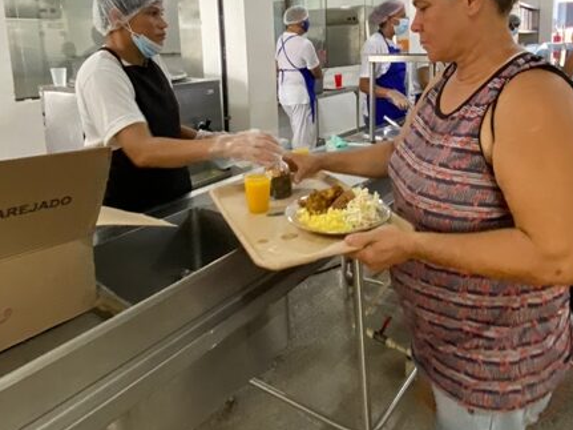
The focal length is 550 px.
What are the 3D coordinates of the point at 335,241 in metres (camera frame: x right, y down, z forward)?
(0.10, 0.05, 1.07)

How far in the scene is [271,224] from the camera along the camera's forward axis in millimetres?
1235

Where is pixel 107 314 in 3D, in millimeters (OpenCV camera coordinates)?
(-339, 189, 1067)

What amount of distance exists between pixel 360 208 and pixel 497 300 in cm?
33

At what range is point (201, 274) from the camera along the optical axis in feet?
3.44

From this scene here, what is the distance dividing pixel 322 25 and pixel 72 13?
322 centimetres

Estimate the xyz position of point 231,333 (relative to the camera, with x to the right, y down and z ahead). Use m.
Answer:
(-0.11, 0.25, 1.16)

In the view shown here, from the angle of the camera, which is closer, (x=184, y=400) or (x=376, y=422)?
(x=184, y=400)

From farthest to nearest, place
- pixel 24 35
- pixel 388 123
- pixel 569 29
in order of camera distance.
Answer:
pixel 569 29, pixel 24 35, pixel 388 123

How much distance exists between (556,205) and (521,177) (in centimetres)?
7

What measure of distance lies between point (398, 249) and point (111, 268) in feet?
2.76

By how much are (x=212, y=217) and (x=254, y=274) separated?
0.52 meters

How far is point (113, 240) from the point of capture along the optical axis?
4.73 feet

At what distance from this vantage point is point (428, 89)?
1.19 m

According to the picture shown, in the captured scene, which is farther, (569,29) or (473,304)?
(569,29)

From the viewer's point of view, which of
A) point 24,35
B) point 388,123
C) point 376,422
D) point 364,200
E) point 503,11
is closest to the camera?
point 503,11

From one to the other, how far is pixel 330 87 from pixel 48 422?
569cm

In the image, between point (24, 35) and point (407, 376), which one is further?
point (24, 35)

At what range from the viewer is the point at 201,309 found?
3.48 feet

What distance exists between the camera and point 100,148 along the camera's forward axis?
0.88 meters

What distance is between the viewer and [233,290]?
1135 mm

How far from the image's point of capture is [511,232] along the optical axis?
2.92 ft

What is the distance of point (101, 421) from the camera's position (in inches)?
33.9
